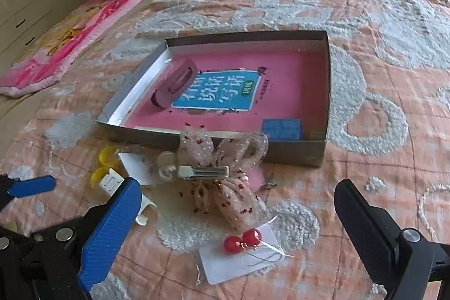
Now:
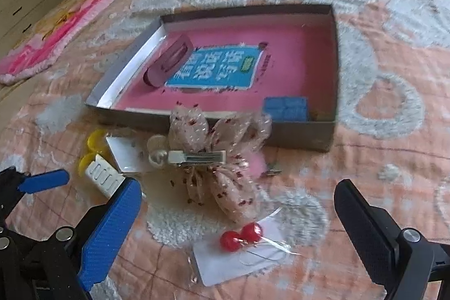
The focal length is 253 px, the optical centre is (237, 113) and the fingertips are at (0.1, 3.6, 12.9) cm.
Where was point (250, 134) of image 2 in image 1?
[250, 152]
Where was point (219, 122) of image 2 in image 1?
[223, 141]
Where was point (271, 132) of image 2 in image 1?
[268, 150]
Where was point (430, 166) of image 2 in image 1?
[413, 178]
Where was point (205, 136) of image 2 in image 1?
[211, 153]
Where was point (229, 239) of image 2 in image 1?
[232, 243]
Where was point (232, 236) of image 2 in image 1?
[234, 240]
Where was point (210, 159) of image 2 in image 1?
[215, 173]
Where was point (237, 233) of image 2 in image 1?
[239, 238]
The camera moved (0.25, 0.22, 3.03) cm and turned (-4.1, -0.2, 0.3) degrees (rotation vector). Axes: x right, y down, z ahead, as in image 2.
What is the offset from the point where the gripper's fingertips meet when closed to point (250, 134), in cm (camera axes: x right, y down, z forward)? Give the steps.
Same point in image 1: (250, 152)
Lens distortion: small
Without the rotation = (250, 152) rotated by (4.1, 0.2, -0.3) degrees = (251, 134)
Shift in x = 251 − 250 = 1 px, too small to triangulate
Depth by eye ≈ 19.5 cm
Right of the camera = (x − centre x) × depth ÷ focal length = (250 − 237) × 19.5 ÷ 253 = 1.0 cm
Down from the camera = (y − centre y) × depth ÷ focal length = (134 − 113) × 19.5 ÷ 253 = 1.6 cm
Offset = (right, down, depth) − fingertips = (1.0, 1.6, 19.5) − (0.1, 3.6, 12.9) = (0.9, -2.0, 6.6) cm
Would closing now pinch that exact spot? no
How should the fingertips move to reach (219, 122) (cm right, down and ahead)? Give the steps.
Same point in image 1: (223, 141)
Lens distortion: small
Without the rotation = (223, 141) rotated by (4.1, 0.2, -0.3) degrees = (224, 123)
Shift in x = 224 − 219 = 5 px, too small to triangulate
Depth by eye ≈ 20.0 cm
Right of the camera = (x − centre x) × depth ÷ focal length = (219 − 237) × 20.0 ÷ 253 = -1.4 cm
Down from the camera = (y − centre y) × depth ÷ focal length = (122 − 113) × 20.0 ÷ 253 = 0.7 cm
Offset = (right, down, depth) − fingertips = (-1.4, 0.7, 20.0) − (0.1, 3.6, 12.9) = (-1.5, -2.9, 7.1) cm
Would closing now pinch that exact spot? no
